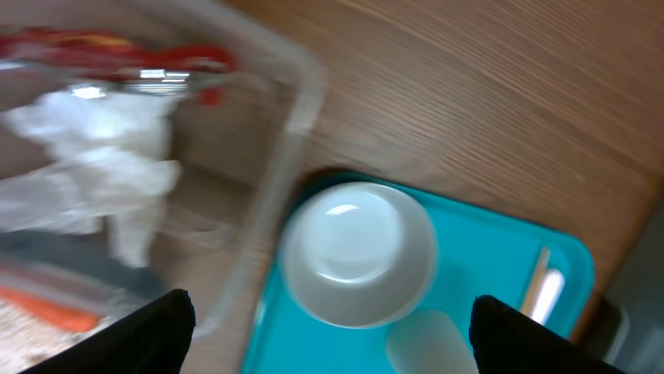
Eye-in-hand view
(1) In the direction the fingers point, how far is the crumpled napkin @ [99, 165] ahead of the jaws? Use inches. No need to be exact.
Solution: approx. 6 in
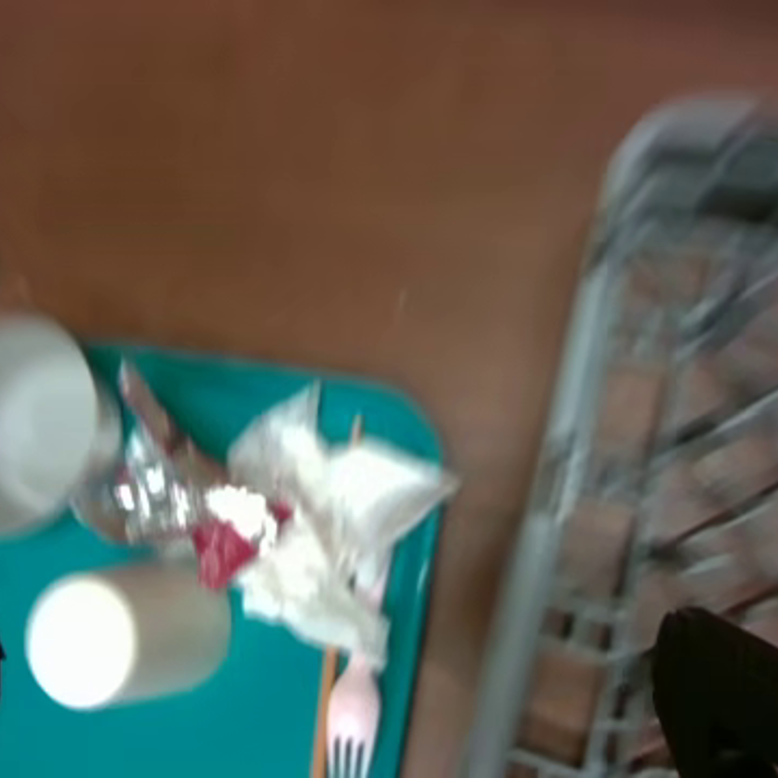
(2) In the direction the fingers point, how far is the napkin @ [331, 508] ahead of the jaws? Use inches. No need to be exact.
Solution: approx. 8 in
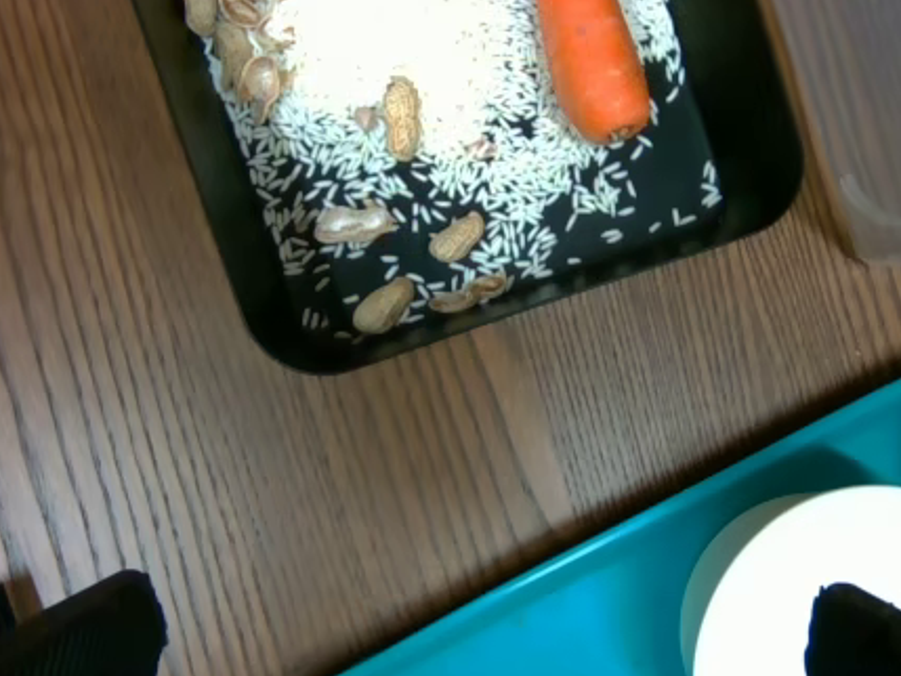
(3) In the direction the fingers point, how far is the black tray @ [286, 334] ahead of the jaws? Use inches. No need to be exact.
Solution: approx. 6 in
